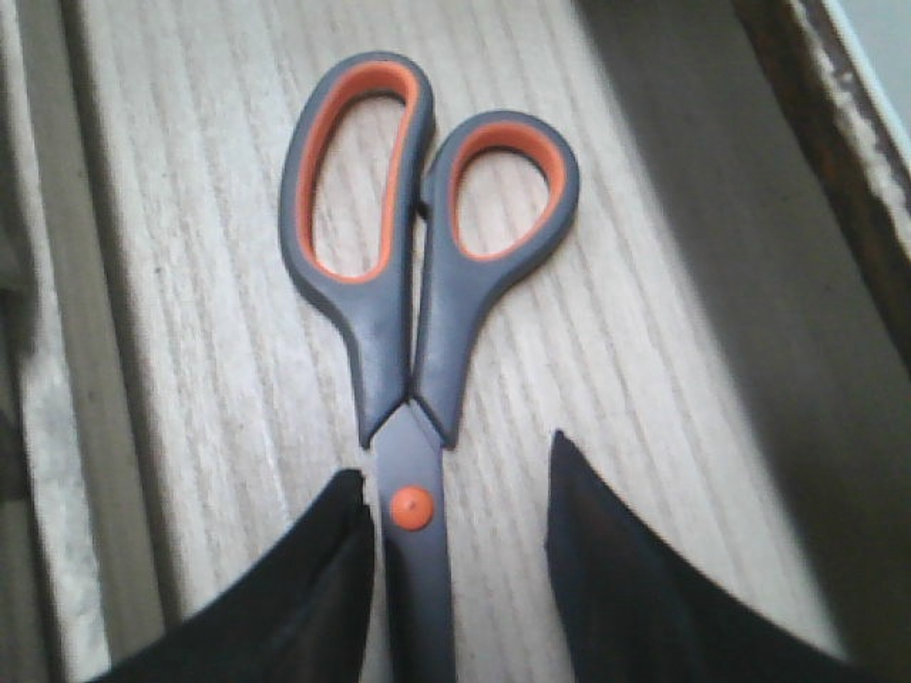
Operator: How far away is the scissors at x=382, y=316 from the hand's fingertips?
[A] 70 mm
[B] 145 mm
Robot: [A] 70 mm
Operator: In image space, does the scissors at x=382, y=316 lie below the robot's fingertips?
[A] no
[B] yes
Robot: [A] no
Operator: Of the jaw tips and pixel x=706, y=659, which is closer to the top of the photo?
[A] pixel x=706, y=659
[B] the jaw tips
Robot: [B] the jaw tips
